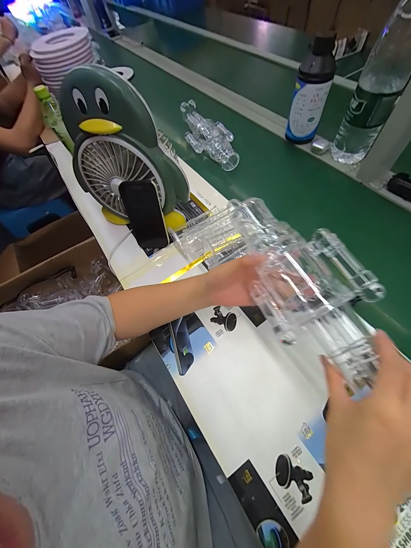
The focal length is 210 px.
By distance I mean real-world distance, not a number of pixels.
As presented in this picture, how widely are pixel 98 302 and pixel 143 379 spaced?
0.22 metres

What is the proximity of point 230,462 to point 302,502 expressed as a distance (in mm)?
102

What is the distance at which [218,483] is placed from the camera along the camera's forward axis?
0.42m

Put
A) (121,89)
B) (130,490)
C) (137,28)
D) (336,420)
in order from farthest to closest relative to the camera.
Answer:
(137,28) > (121,89) > (130,490) > (336,420)

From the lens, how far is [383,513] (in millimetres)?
174

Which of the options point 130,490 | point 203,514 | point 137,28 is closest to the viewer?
point 130,490

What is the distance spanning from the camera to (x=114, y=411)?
27.2 centimetres

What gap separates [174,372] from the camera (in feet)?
1.24

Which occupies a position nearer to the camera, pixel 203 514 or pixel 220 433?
pixel 220 433

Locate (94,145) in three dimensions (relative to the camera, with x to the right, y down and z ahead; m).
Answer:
(-0.205, -0.237, 0.400)

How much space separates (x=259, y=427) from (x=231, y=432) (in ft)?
0.14

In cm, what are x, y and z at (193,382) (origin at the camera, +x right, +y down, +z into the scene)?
(-2.1, 18.8, 36.8)

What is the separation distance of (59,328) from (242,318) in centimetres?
29.4

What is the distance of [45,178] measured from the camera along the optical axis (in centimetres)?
104.3

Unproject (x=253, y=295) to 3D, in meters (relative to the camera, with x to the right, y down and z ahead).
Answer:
(0.068, 0.030, 0.304)

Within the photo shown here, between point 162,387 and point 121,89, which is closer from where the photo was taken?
point 121,89

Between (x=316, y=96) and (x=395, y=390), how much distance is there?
0.66 metres

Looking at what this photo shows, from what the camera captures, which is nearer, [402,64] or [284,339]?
[284,339]

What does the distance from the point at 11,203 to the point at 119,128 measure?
107.3cm

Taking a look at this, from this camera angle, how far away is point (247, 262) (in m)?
0.28

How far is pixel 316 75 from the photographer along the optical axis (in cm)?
51.7

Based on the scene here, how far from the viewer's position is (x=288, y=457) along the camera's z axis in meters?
0.31

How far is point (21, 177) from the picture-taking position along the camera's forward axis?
101.8 centimetres
